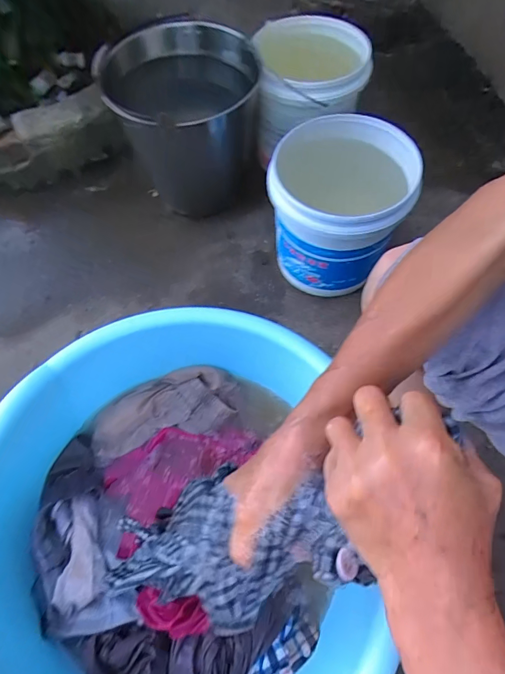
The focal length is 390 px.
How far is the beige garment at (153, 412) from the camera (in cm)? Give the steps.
Opposite edges: (91, 433), (238, 387)
Physical span ≈ 26.6 cm
Apparent span = √((238 - 91)² + (433 - 387)²) = 154 px
Distance from the camera = focal length · physical span / apparent span = 390 · 26.6 / 154 = 67.4 cm
